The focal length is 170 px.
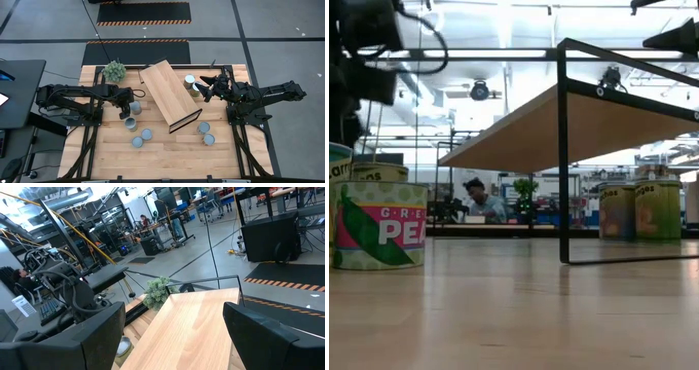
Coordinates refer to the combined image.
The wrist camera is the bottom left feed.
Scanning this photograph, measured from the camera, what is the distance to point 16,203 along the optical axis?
148.53 inches

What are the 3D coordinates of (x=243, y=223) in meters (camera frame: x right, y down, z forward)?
(1.449, -0.997, 2.884)

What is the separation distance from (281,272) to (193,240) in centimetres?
294.1

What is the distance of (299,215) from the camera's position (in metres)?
2.018

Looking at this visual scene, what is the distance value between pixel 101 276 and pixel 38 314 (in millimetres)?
567

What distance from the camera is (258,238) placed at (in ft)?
7.140

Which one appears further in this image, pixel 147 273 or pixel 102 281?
pixel 147 273

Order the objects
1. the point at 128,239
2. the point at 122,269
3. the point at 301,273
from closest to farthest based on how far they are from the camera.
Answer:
the point at 122,269 < the point at 301,273 < the point at 128,239

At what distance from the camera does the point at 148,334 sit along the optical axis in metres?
0.374

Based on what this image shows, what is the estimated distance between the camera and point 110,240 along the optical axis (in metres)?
4.930

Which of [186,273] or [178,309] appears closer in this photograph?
[178,309]

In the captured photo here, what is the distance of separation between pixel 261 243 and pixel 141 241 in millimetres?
3344

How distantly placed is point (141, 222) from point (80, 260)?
414.7cm

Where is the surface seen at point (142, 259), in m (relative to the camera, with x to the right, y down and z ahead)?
(-0.572, -0.621, 5.033)

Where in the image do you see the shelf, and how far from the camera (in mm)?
(193, 324), 345 mm

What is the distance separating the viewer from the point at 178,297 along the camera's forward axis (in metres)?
0.467

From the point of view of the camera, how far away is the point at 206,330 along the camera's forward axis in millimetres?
316

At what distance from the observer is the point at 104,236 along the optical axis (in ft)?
15.920
